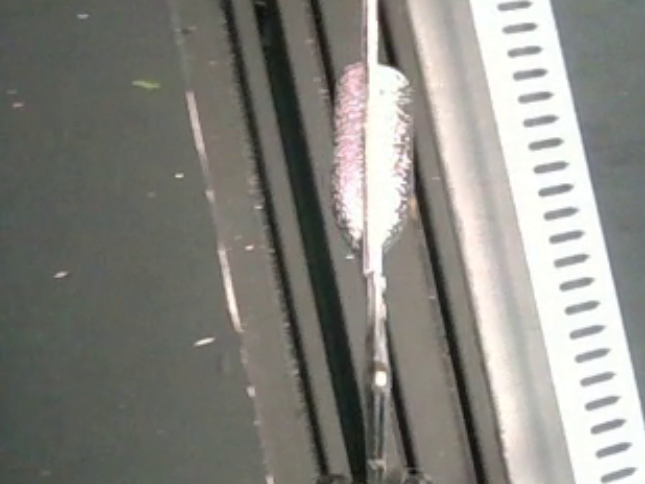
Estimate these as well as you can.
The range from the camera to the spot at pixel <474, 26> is 37.2 cm.
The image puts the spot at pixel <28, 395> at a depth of 32.9 cm.
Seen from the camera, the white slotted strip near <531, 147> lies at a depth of 37.1 cm.
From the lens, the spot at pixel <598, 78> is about 38.0 cm away.
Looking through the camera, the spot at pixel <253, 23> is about 36.3 cm away.
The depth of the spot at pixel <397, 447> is 35.9 cm.
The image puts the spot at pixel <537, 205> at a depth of 37.0 cm.
